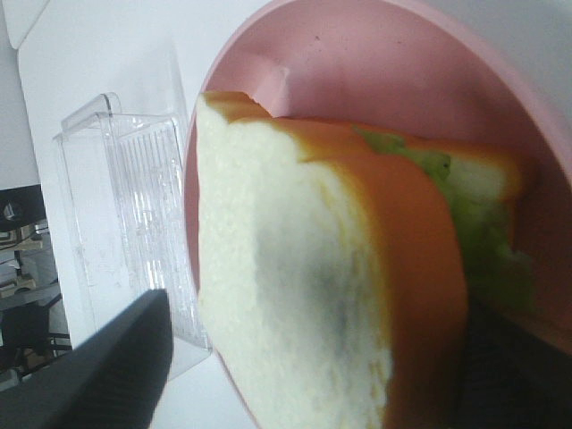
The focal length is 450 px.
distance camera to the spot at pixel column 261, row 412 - 14.0 centimeters
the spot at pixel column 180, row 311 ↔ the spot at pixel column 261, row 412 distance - 22.1 centimeters
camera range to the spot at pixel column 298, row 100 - 20.6 centimeters
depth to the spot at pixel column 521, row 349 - 8.1 centimeters
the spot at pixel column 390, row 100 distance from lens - 16.8 centimeters
